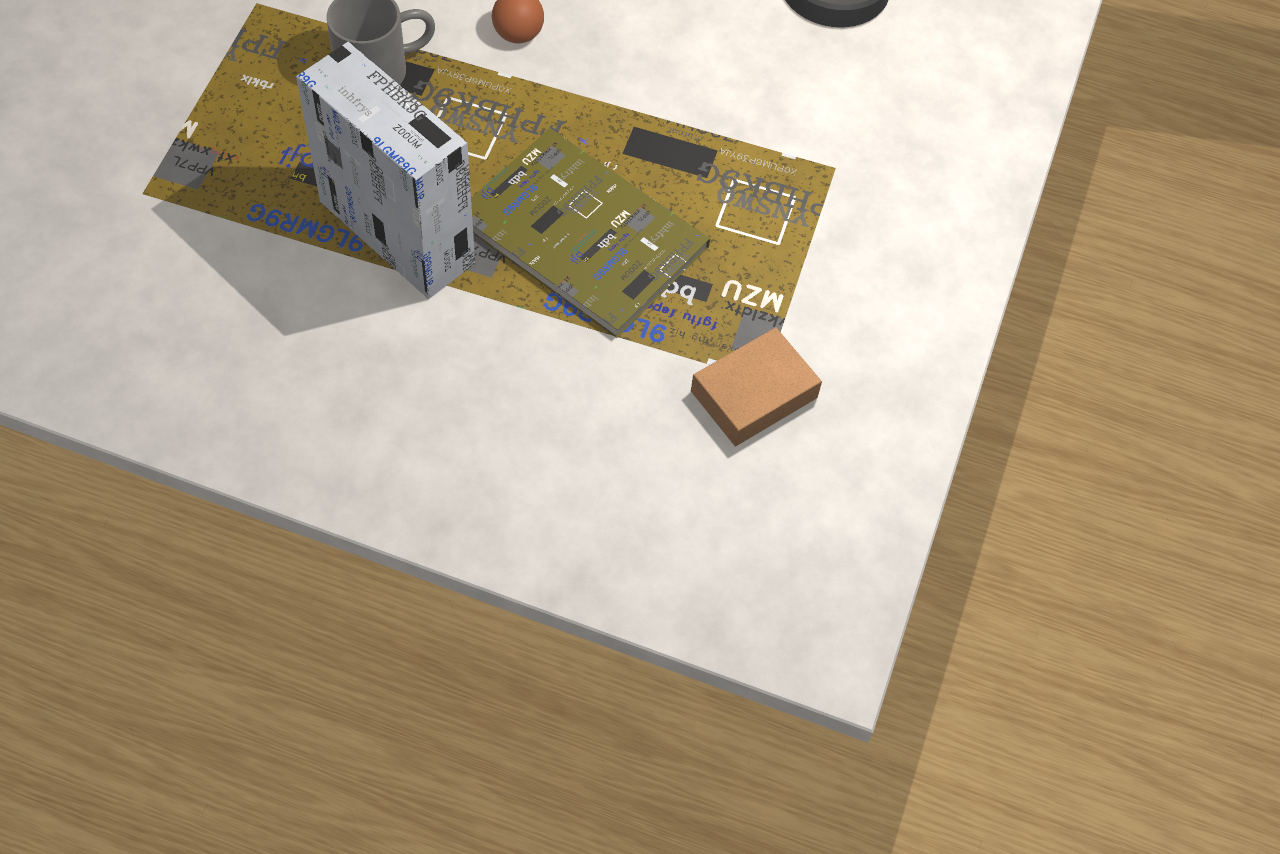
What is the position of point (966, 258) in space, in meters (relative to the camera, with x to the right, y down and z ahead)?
(0.334, -0.172, 1.706)

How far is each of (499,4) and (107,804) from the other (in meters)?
1.16

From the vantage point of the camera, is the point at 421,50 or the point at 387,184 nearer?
the point at 387,184

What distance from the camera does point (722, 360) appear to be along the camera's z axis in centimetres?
159.2

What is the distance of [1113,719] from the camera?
2.29 metres

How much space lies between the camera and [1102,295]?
2.65 m

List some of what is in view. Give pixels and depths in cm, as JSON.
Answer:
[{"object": "ball", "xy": [518, 19], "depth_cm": 177.3}]

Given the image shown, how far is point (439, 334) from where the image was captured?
1629 mm

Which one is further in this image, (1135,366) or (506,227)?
(1135,366)

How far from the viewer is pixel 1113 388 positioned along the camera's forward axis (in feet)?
8.40

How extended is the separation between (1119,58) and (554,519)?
1.79 metres

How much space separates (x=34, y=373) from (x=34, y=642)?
2.654 ft

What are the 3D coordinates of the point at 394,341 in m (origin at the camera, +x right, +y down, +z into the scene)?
(-0.239, -0.083, 1.623)

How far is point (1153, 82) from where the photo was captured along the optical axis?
9.418 feet

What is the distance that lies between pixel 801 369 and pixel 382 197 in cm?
42.8

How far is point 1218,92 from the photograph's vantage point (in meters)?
2.87

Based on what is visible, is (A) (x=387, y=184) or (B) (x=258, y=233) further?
(B) (x=258, y=233)

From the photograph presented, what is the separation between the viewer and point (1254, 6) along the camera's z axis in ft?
9.75
